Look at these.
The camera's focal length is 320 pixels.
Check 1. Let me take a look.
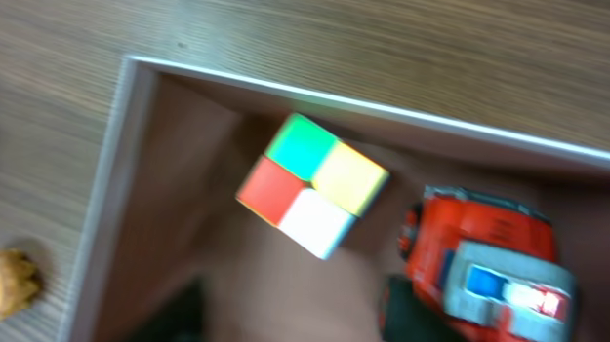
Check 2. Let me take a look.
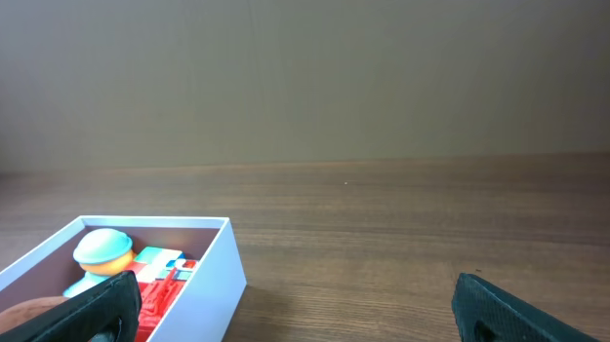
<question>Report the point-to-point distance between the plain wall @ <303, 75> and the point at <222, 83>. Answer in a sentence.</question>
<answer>They're about 16 centimetres apart.</answer>
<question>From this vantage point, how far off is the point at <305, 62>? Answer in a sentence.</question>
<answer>It's roughly 57 centimetres from the lens.</answer>
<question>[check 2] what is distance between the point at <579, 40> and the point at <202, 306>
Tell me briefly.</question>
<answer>About 63 centimetres apart.</answer>
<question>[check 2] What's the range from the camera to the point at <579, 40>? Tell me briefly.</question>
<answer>About 48 centimetres from the camera.</answer>
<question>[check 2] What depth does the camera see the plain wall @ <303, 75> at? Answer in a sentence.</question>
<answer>The plain wall @ <303, 75> sits about 58 centimetres away.</answer>
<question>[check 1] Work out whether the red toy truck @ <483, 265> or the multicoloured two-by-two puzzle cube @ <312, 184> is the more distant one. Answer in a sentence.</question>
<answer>The multicoloured two-by-two puzzle cube is farther.</answer>
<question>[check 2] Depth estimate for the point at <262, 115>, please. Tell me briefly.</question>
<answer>63 centimetres from the camera.</answer>
